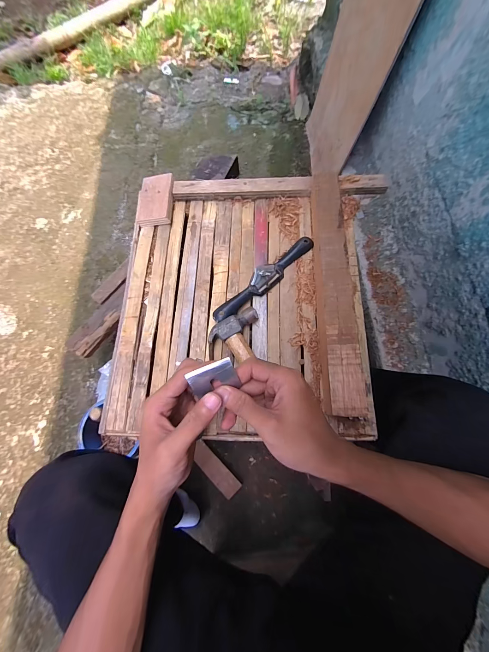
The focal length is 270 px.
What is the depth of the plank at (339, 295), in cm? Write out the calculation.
Edge pixels: (328, 173), (348, 418)
Actual span ≈ 33.4 cm
Span in pixels = √((348 - 328)² + (418 - 173)²) = 246 px
Depth = focal length · actual span / span in pixels = 270 · 33.4 / 246 = 36.7 cm
